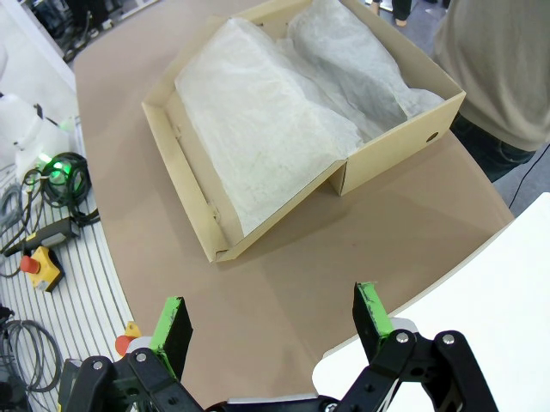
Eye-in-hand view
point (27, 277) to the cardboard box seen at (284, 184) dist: 28.5 inches
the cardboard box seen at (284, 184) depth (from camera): 15.2 inches
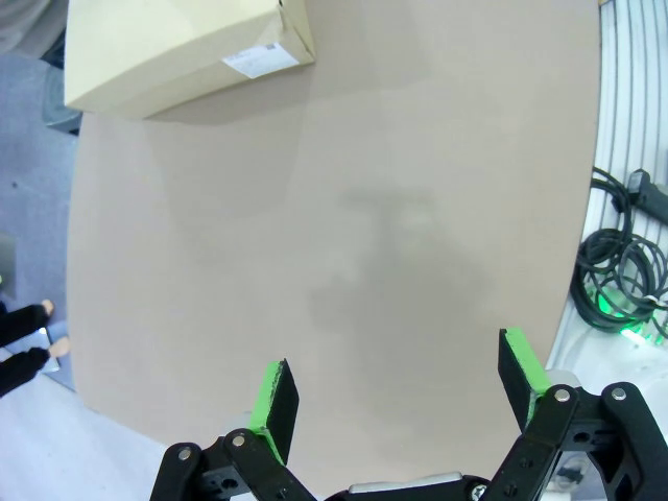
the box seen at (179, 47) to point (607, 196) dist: 21.9 inches
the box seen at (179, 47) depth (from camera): 9.4 inches
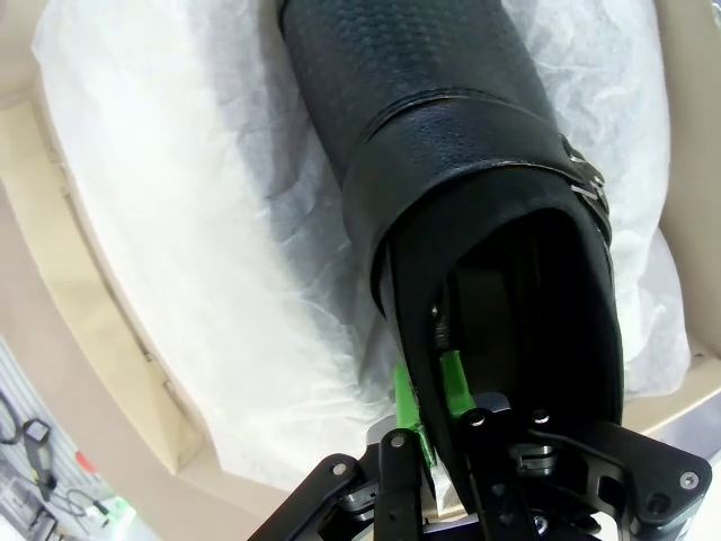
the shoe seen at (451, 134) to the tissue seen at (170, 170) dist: 4.5 inches
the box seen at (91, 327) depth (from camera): 10.1 inches
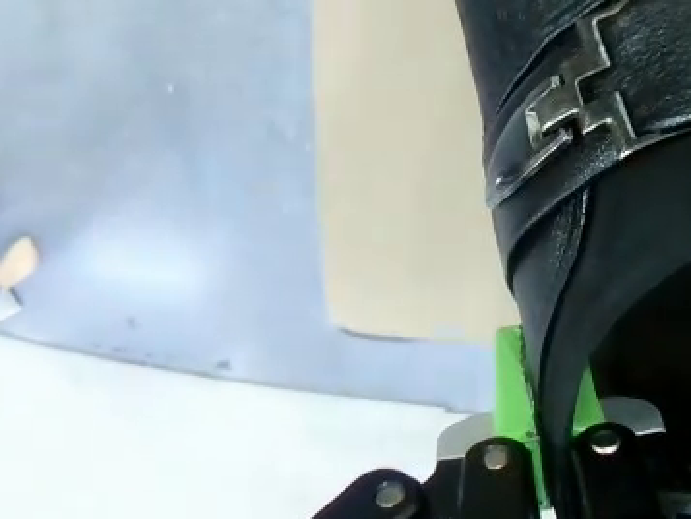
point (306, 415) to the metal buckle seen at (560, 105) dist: 65.5 inches
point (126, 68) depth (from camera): 54.0 inches
